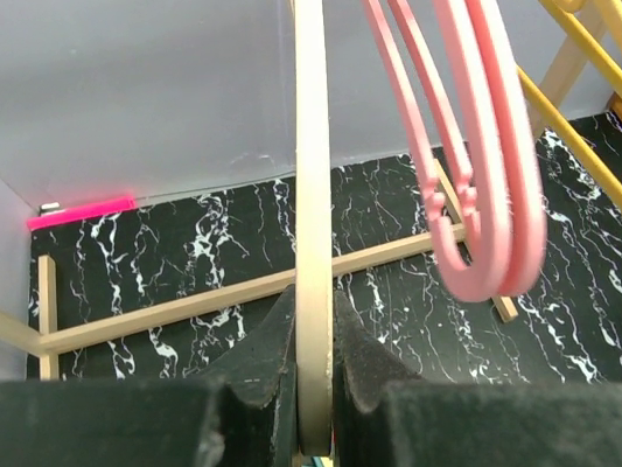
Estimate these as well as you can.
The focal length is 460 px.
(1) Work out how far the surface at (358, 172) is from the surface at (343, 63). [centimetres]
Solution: 19.3cm
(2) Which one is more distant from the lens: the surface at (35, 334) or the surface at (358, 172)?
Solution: the surface at (358, 172)
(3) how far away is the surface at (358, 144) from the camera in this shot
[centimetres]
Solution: 73.0cm
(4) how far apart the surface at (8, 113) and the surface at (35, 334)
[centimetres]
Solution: 26.7cm
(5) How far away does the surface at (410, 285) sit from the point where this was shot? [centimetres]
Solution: 64.1cm
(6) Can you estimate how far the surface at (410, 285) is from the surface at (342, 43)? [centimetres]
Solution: 33.2cm
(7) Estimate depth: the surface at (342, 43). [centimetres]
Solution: 56.3cm
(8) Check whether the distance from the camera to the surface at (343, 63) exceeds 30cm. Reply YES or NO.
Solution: YES
